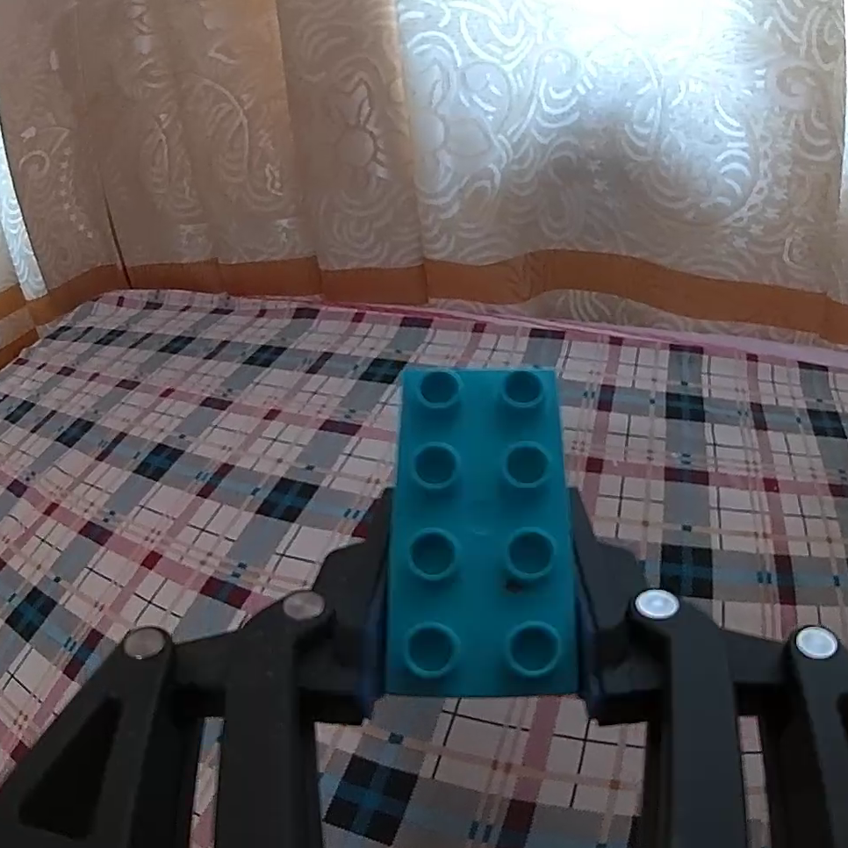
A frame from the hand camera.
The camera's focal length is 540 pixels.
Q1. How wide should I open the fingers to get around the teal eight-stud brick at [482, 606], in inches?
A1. 1.2

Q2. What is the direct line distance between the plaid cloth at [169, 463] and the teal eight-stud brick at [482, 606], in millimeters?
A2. 223

